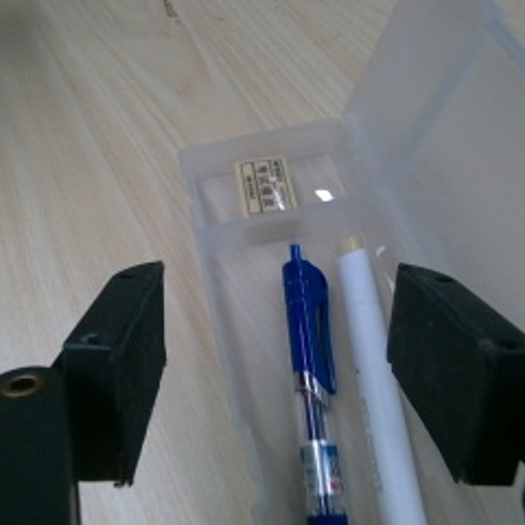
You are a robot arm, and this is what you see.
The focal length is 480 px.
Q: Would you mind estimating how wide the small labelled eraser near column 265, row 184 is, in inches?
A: roughly 0.8 inches
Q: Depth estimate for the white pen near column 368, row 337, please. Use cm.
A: roughly 16.2 centimetres
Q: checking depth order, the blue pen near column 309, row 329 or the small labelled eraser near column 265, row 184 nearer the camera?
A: the blue pen
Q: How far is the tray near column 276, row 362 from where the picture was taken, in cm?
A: roughly 17.3 centimetres
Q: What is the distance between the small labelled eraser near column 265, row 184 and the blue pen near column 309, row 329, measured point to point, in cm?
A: roughly 6.5 centimetres
